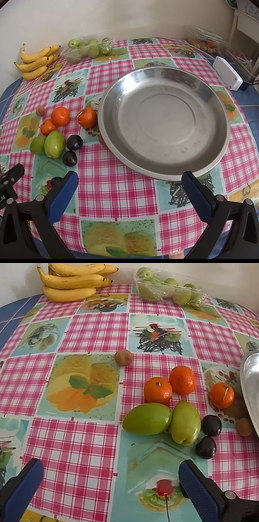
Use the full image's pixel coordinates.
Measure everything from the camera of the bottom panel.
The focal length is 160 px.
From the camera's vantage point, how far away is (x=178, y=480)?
0.527 feet

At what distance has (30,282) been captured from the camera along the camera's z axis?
0.400 m

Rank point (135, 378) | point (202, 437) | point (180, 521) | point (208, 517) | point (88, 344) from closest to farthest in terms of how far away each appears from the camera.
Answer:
point (208, 517) → point (180, 521) → point (202, 437) → point (135, 378) → point (88, 344)

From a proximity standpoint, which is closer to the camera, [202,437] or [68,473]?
[68,473]

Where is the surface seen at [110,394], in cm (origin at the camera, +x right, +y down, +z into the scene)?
(-2.6, 0.2, 22.1)

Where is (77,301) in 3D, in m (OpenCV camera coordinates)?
(-0.131, -0.250, 0.375)

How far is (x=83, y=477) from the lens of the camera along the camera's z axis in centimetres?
16.0

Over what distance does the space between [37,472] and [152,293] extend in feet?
1.274

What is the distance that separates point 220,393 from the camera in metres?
0.192

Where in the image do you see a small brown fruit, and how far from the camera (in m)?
(244, 427), 0.178 m

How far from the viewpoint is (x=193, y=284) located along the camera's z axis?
0.401 m

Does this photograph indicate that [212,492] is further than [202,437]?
No

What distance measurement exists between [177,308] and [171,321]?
0.220ft

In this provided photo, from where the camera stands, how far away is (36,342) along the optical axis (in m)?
0.287

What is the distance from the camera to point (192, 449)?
18.1 cm

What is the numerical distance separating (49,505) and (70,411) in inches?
5.02

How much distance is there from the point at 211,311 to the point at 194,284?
0.131 meters

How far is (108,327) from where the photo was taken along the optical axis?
0.299 metres

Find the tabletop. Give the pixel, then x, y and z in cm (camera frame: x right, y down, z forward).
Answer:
[67, 442], at (-7.6, 6.1, 18.3)

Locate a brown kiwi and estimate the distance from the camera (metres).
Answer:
(123, 356), 0.229 metres
